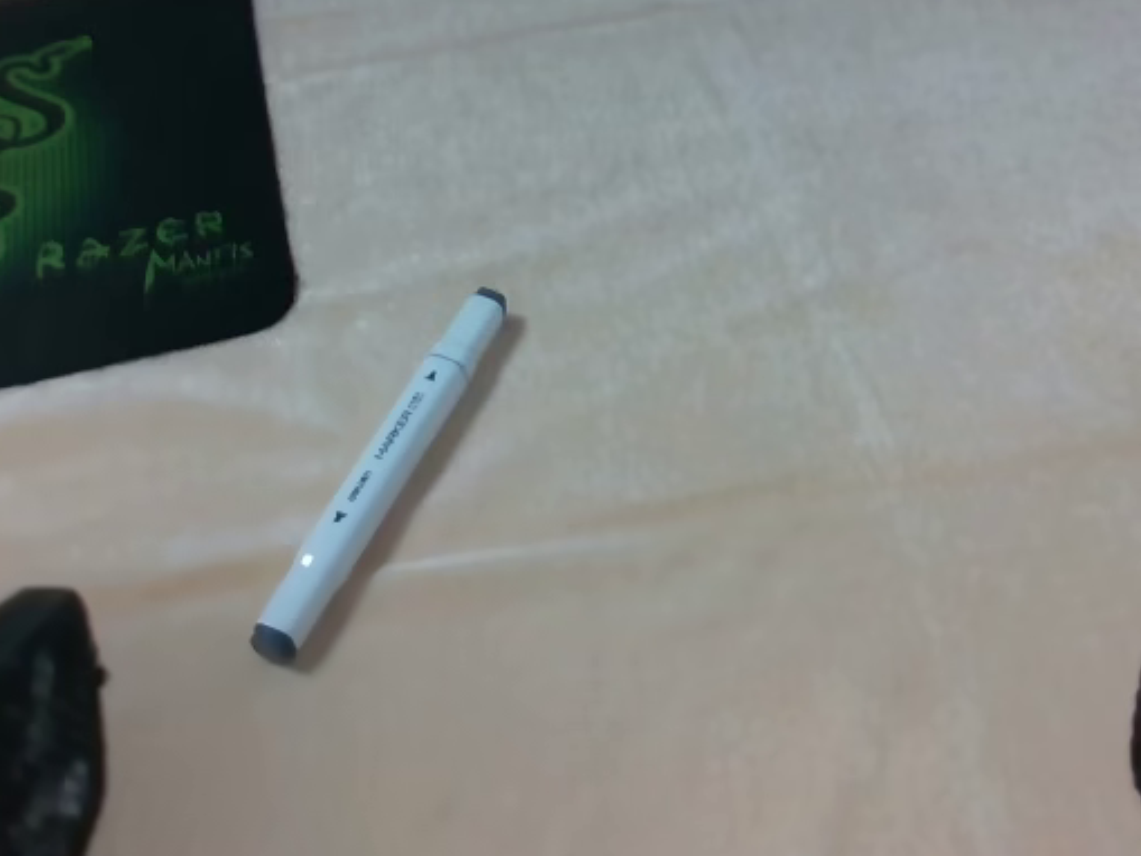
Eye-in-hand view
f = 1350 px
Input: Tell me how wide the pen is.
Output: Looks like 1.7 cm.
